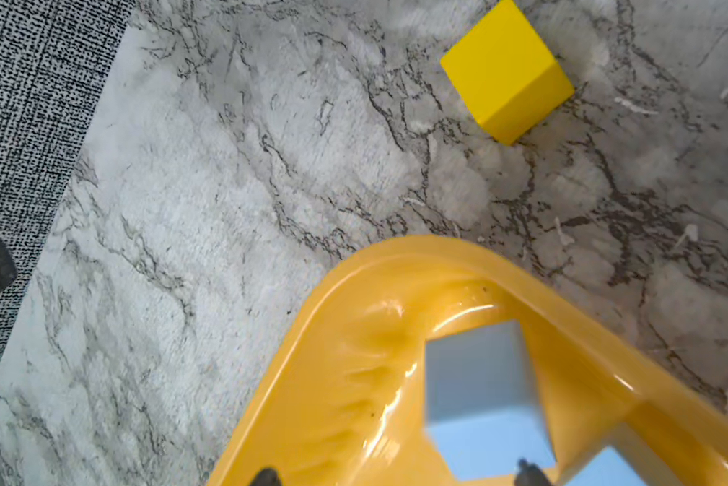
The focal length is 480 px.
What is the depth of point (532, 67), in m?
0.158
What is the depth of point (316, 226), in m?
0.240
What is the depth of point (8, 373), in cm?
39.8
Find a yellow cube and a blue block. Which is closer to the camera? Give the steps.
Yellow cube: at (505, 72), depth ≈ 16.2 cm
Blue block: at (485, 424), depth ≈ 12.9 cm
Compare the depths: 12.9 < 16.2
Answer: blue block
